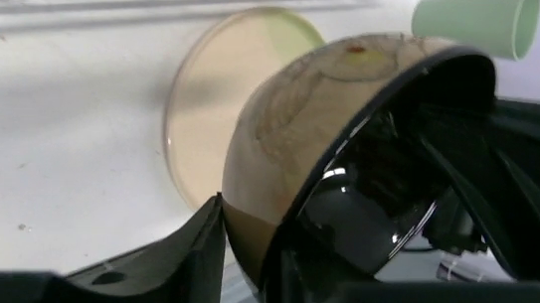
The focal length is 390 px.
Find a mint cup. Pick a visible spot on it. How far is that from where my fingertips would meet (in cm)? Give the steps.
Where the fingertips would meet: at (249, 203), depth ≈ 14.9 cm
Mint cup: at (495, 20), depth ≈ 43.3 cm
Forward = object depth - fingertip depth = 43.3 - 14.9 = 28.4 cm
Right of the fingertips ≈ 26.6 cm
Down from the fingertips ≈ -17.2 cm
Straight-line distance = √(forward² + right² + down²) = √(28.4² + 26.6² + (-17.2)²) = 42.5 cm
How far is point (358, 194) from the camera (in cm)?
17.7
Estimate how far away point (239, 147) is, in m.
0.122
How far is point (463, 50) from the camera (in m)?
0.110
